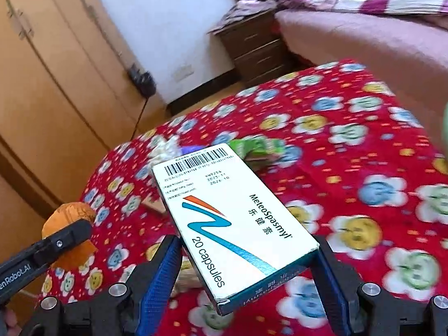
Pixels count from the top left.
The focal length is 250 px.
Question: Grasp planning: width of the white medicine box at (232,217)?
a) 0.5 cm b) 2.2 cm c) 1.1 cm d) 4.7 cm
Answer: d

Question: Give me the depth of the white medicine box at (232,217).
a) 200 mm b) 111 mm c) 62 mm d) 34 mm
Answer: b

